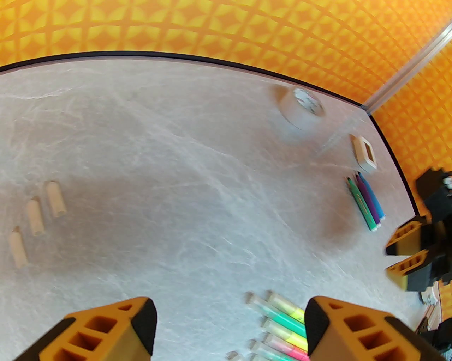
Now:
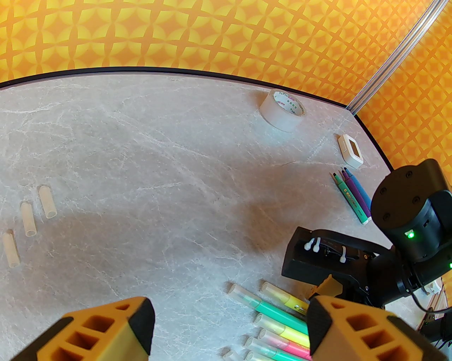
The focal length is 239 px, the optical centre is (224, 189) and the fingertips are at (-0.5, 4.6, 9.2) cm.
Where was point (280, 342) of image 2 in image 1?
[285, 347]
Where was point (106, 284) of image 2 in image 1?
[117, 288]
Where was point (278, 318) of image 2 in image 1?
[285, 324]
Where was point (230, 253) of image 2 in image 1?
[244, 258]
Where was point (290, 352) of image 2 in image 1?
[294, 357]
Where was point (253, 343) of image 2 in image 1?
[260, 347]
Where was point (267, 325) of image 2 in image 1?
[274, 331]
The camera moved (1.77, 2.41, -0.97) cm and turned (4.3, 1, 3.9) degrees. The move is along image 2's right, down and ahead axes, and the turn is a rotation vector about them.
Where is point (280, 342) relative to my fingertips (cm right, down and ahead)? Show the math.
Match in image 1: (285, 347)
Lens distortion: too large to triangulate
Depth ~ 22.3 cm
Right of the camera ~ 6.3 cm
Down from the camera ~ 17.5 cm
Offset = (right, down, depth) - fingertips = (6.3, 17.5, 22.3) - (-0.5, 4.6, 9.2) = (6.8, 12.9, 13.1) cm
Would closing now pinch that exact spot? no
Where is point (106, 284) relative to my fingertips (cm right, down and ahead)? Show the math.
Match in image 1: (117, 288)
Lens distortion: small
Corrected for the turn = (117, 288) rotated by (-4.3, -1, -3.9) degrees = (116, 318)
Shift in y = 318 - 284 = 34 px
Pixels from centre = 318 - 189 = 129 px
Depth = (focal length * move down - pixels from centre * move ahead) / shift = (239 * 2.41 - 129 * (-0.97)) / 34 = (575.99 - (-125.13)) / 34 = 701.12 / 34 = 20.6 cm
Right of the camera ~ -12.2 cm
Down from the camera ~ 9.8 cm
Offset = (right, down, depth) - fingertips = (-12.2, 9.8, 20.6) - (-0.5, 4.6, 9.2) = (-11.7, 5.2, 11.4) cm
Would closing now pinch that exact spot? no
